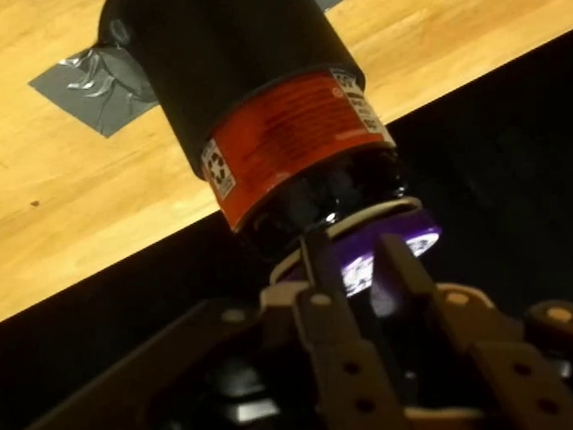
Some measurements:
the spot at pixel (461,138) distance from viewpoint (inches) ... 31.4
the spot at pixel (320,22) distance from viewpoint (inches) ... 9.6
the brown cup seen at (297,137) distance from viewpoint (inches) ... 8.5
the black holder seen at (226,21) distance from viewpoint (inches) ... 8.8
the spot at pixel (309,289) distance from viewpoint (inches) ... 5.3
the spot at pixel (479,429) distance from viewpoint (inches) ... 3.7
